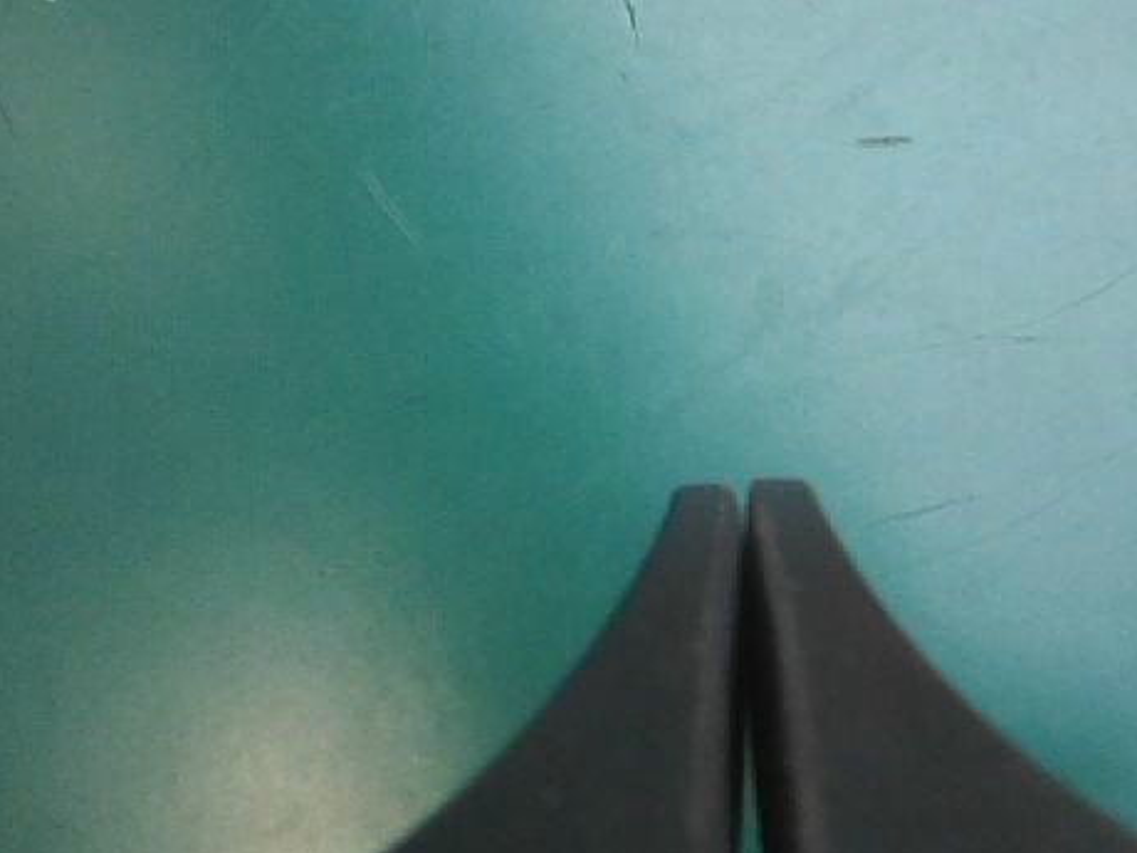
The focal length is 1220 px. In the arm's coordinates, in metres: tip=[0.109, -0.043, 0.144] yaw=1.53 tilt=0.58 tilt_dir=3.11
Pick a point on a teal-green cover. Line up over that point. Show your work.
Teal-green cover: pixel (451, 216)
Where the gripper would land: (750, 555)
Error right in the picture ≈ -0.050 m
Error up in the picture ≈ 0.060 m
Picture right, in the arm's axes = (cos(yaw), sin(yaw)) = (cos(1.53), sin(1.53)) = (0.041, 0.999)
Picture up, in the arm's axes = (-sin(yaw), cos(yaw)) = (-0.999, 0.041)
Move = error right × picture right + error up × picture up = -0.050 × (0.041, 0.999) + 0.060 × (-0.999, 0.041) = (-0.062, -0.047) m
Target = tip + move = (0.109, -0.043) + (-0.062, -0.047) = (0.047, -0.090) m
Distance to move = √((-0.062)² + (-0.047)²) = 0.078 m
Lined up before moving (within 0.02 m)? 0.078 ≥ 0.02, so no
